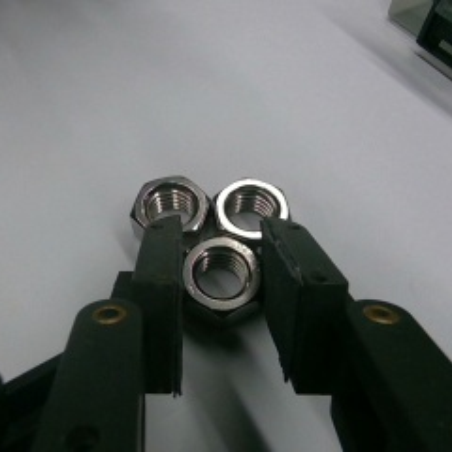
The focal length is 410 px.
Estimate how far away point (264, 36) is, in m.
0.18
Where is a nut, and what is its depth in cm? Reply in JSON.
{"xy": [170, 194], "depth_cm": 10.6}
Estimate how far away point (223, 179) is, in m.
0.14
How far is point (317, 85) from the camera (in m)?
0.16
